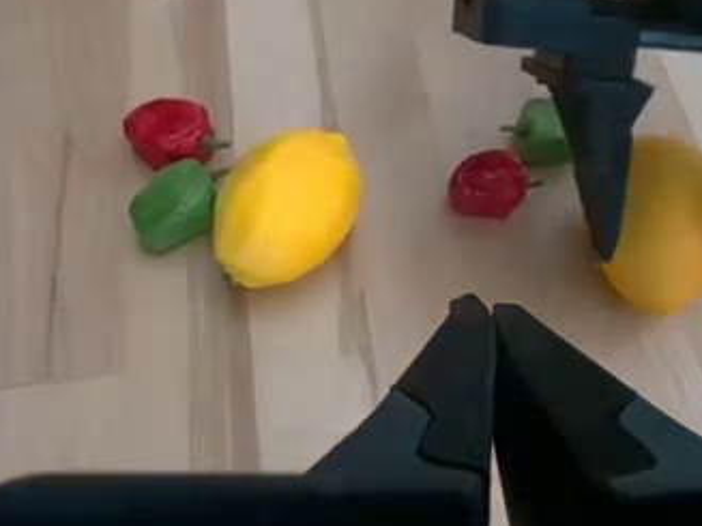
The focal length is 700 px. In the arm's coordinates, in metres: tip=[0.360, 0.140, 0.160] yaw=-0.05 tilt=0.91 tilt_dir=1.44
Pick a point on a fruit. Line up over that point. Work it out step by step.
Fruit: pixel (666, 230)
Going straight down, the gripper lands at: (412, 498)
Offset right in the picture ≈ 0.094 m
Offset up in the picture ≈ 0.094 m
Picture right, in the arm's axes = (cos(yaw), sin(yaw)) = (cos(-0.05), sin(-0.05)) = (0.999, -0.050)
Picture up, in the arm's axes = (-sin(yaw), cos(yaw)) = (0.050, 0.999)
Move = offset right × picture right + offset up × picture up = 0.094 × (0.999, -0.050) + 0.094 × (0.050, 0.999) = (0.099, 0.089) m
Target = tip + move = (0.360, 0.140) + (0.099, 0.089) = (0.459, 0.229) m
Distance to move = √(0.099² + 0.089²) = 0.133 m
Lined up already (within 0.02 m)? 0.133 ≥ 0.02, so no
